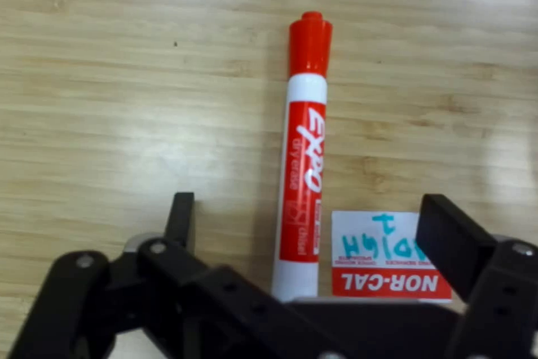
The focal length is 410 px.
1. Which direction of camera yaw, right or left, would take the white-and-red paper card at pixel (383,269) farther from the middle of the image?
left
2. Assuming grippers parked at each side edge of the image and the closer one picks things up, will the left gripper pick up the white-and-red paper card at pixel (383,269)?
no
